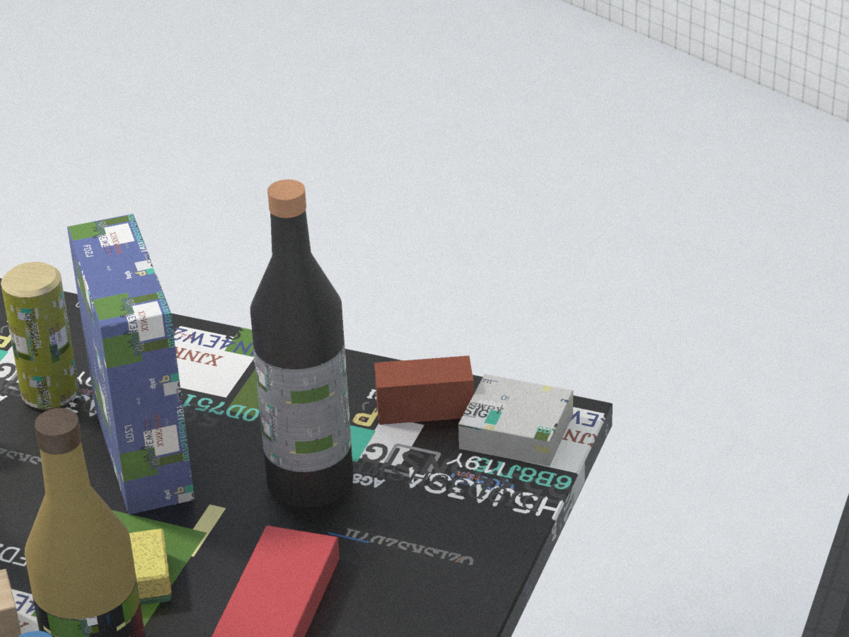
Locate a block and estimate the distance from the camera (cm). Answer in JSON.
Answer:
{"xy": [423, 389], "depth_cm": 194.3}

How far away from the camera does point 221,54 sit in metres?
4.38

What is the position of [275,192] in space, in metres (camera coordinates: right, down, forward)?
(-0.118, -0.099, 1.724)

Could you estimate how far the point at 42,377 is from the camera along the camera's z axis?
196.9 centimetres

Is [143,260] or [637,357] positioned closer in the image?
[143,260]

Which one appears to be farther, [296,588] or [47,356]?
[47,356]

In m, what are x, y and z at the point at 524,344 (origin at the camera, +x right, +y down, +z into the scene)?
(0.164, 0.042, 3.570)

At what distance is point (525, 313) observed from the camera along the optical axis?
363.8cm

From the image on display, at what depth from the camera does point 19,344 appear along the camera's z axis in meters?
1.95

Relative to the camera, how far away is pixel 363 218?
388.4cm

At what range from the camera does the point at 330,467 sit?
1857 millimetres

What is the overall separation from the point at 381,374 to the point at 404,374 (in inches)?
0.80

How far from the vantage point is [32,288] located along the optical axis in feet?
6.30

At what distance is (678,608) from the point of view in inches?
120.64

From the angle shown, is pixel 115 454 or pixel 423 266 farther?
pixel 423 266

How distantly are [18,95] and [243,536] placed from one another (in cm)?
258.2

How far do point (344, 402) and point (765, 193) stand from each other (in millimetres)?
2196

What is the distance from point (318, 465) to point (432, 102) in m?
2.42

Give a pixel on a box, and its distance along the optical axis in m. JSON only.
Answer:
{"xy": [131, 362], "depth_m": 1.784}
